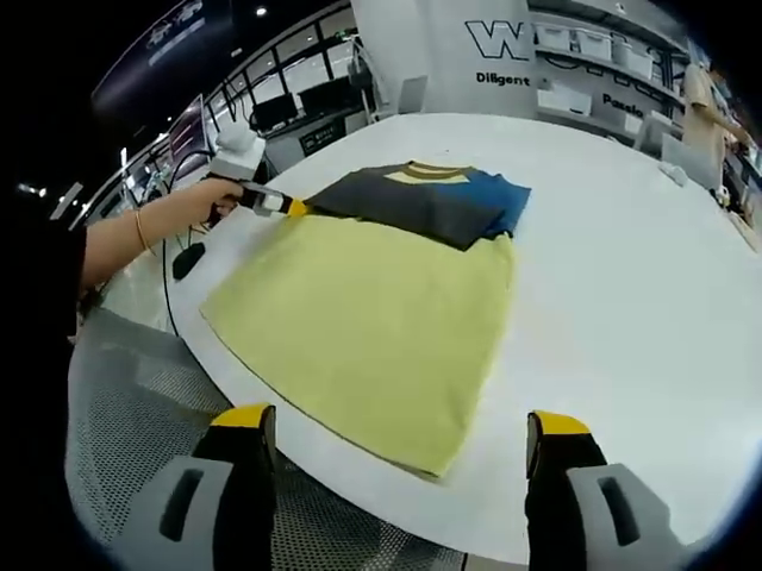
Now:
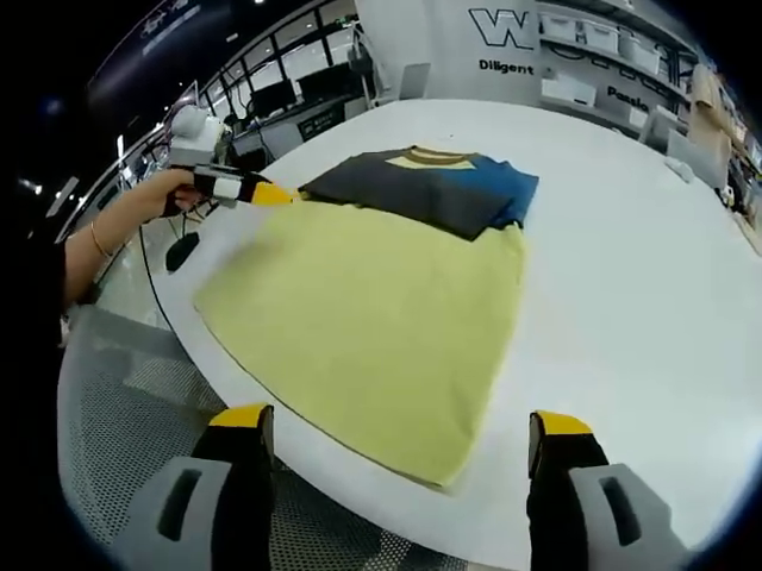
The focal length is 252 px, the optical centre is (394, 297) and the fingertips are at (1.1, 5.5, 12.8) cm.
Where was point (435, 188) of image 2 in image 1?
[431, 202]
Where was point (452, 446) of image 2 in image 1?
[446, 440]
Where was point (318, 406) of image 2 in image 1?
[320, 403]
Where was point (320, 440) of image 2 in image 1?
[322, 435]
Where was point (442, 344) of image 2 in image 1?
[436, 347]
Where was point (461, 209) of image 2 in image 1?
[455, 222]
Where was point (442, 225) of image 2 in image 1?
[437, 237]
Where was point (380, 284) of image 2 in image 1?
[379, 292]
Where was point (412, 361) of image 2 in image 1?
[408, 363]
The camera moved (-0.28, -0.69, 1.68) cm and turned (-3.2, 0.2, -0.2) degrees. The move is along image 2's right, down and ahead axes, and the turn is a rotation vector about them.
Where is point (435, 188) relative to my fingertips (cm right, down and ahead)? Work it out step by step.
Match in image 1: (431, 202)
Lens distortion: small
Without the rotation = (431, 202) rotated by (3.2, -0.2, 0.2) degrees = (431, 186)
Parallax in x = 431 − 435 = -4 px, too small to triangulate
Depth ≈ 30.1 cm
Right of the camera ≈ 5.3 cm
Down from the camera ≈ -14.1 cm
From the fingertips = (right, down, depth) − fingertips = (5.3, -14.1, 30.1) − (1.1, 5.5, 12.8) = (4.2, -19.6, 17.3) cm
Would the fingertips close on that exact spot? no
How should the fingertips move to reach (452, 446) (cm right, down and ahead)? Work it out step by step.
Match in image 1: (446, 440)
Lens distortion: too large to triangulate
Depth ≈ 13.5 cm
Right of the camera ≈ 3.6 cm
Down from the camera ≈ 9.3 cm
From the fingertips = (right, down, depth) − fingertips = (3.6, 9.3, 13.5) − (1.1, 5.5, 12.8) = (2.5, 3.8, 0.7) cm
Would the fingertips close on that exact spot? no
